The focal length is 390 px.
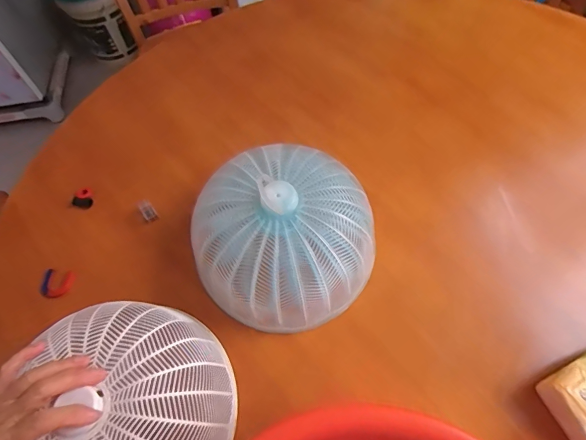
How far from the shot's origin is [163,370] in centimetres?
37.4

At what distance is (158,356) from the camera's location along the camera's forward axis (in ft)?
1.25

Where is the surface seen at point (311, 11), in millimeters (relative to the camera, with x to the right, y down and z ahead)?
(36, -399, 745)

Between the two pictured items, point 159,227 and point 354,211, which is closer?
point 354,211

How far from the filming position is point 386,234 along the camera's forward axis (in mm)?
571

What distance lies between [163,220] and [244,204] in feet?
0.62

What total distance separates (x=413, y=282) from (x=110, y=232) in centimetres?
43.8

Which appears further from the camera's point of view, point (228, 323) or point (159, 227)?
point (159, 227)

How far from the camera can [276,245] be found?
1.412 ft

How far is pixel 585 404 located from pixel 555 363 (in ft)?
0.21

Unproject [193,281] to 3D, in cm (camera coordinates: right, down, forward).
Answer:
(-14.2, 8.8, 55.3)

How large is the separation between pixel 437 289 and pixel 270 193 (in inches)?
10.58

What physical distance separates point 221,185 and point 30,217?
323mm

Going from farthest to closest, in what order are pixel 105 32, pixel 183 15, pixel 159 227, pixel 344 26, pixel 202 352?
pixel 105 32, pixel 183 15, pixel 344 26, pixel 159 227, pixel 202 352

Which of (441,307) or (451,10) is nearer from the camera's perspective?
(441,307)

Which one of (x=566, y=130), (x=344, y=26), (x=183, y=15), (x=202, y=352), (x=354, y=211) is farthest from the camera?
(x=183, y=15)

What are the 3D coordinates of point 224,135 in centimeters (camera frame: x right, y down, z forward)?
(-12.1, -15.0, 68.7)

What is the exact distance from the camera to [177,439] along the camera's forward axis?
355mm

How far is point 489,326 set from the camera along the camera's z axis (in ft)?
1.62

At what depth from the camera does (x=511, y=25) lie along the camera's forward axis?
2.329 feet

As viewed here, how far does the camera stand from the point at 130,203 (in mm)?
596

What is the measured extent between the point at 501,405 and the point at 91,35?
1.94 metres

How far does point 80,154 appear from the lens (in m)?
0.63
